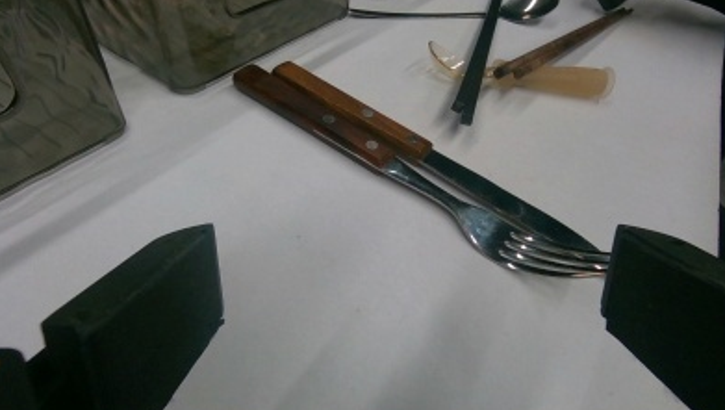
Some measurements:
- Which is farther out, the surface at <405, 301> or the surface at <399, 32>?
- The surface at <399, 32>
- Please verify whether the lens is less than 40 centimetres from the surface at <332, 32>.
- Yes
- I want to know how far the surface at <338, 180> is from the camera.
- 19.0 centimetres
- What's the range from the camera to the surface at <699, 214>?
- 20.9 centimetres
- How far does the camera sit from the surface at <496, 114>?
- 24.2 centimetres
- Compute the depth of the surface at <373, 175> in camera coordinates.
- 19.6 centimetres
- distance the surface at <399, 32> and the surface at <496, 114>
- 10.1 centimetres
